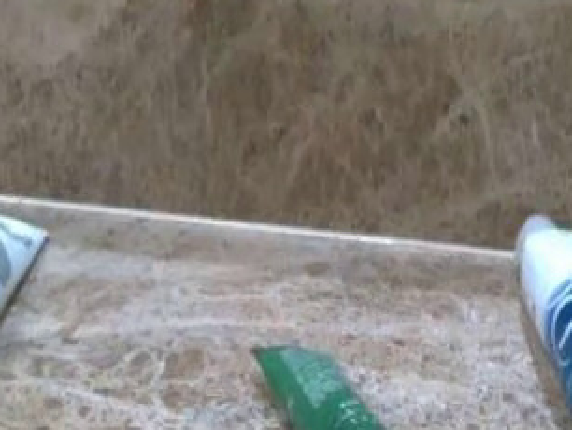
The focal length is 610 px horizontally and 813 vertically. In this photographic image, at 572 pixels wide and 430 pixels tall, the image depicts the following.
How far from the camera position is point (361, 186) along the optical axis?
37.4 cm

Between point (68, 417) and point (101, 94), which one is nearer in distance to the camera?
point (68, 417)

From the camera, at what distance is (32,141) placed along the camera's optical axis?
16.42 inches

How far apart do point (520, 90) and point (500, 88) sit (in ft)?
0.037

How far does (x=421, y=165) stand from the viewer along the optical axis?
36.2 centimetres

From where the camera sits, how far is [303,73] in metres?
0.366

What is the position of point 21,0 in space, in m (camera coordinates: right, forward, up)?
(-0.162, 0.395, 0.098)

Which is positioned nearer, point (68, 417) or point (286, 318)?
point (68, 417)

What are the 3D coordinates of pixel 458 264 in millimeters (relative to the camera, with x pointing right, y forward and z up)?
(102, 351, -22)

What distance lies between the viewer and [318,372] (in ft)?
0.774

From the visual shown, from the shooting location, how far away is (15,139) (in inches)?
16.52

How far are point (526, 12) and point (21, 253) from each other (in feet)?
0.958

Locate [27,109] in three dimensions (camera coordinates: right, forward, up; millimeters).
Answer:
(-167, 413, 50)

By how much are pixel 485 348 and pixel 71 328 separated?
199 mm

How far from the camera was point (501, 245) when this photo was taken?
1.188ft

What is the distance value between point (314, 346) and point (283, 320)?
2.5cm

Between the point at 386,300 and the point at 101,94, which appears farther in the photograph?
the point at 101,94

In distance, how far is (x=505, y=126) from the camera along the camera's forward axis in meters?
0.346

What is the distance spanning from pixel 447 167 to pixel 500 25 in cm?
6.6

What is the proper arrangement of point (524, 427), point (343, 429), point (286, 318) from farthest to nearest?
1. point (286, 318)
2. point (524, 427)
3. point (343, 429)

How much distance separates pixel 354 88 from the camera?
1.184ft

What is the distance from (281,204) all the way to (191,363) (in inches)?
5.16

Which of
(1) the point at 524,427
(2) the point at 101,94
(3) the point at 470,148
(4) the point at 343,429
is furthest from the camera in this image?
(2) the point at 101,94
